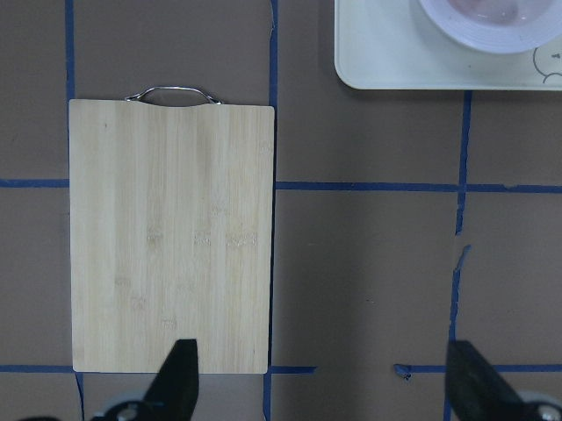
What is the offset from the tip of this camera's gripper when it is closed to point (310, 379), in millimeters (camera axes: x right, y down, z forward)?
(23, 161, 371)

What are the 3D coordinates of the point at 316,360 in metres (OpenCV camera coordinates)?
(0.043, 0.192, 0.529)

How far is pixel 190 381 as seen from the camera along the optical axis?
0.452 ft

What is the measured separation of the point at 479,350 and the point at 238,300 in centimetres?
32.3

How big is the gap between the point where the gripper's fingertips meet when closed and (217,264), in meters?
0.356

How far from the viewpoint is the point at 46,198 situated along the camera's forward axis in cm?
49.7

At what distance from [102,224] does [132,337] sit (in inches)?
5.74

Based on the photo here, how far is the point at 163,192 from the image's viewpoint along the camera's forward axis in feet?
1.620

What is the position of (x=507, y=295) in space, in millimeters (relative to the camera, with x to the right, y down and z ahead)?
(289, 107, 526)

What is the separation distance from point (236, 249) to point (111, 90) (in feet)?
0.798

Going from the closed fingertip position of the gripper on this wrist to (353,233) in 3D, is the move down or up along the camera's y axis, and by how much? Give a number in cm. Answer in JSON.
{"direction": "up", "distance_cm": 3.0}

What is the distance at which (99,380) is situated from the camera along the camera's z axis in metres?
0.521

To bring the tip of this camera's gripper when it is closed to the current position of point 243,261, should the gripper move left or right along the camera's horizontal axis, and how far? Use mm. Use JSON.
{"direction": "left", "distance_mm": 61}

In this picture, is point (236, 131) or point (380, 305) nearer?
point (236, 131)

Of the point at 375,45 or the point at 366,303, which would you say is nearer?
the point at 375,45

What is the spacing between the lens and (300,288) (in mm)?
519

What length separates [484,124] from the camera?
1.661ft

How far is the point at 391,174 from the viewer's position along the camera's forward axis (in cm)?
50.9

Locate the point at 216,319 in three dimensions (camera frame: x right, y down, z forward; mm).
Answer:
(-84, 135, 510)

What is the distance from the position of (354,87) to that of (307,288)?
0.841ft

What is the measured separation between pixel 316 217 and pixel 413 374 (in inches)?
9.68

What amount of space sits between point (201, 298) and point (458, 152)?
0.369 m

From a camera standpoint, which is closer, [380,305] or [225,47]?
[225,47]

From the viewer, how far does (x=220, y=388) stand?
0.528 metres

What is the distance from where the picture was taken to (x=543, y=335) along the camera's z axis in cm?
53.4
